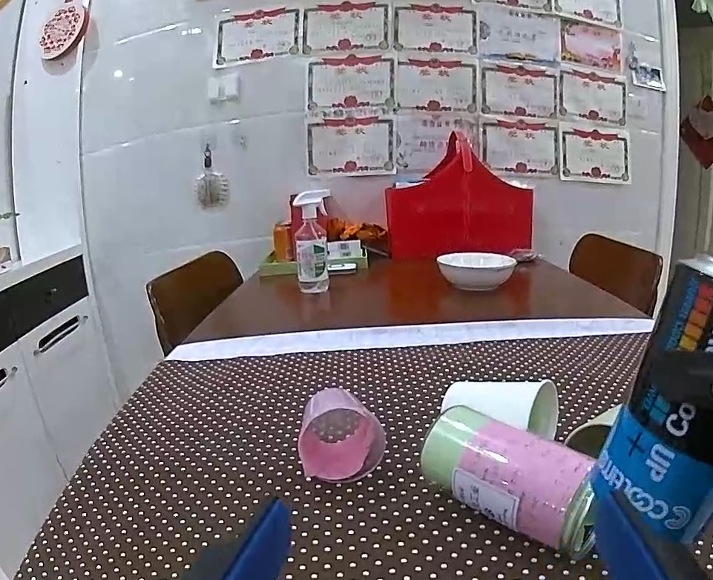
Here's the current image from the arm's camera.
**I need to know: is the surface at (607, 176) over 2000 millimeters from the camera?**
nope

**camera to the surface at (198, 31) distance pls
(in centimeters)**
132.5 centimeters

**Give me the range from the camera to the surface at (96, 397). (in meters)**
1.447 meters

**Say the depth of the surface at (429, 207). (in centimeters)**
126.7 centimeters

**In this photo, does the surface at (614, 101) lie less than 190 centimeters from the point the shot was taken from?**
yep

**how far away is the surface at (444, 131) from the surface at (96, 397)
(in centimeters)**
150.1 centimeters

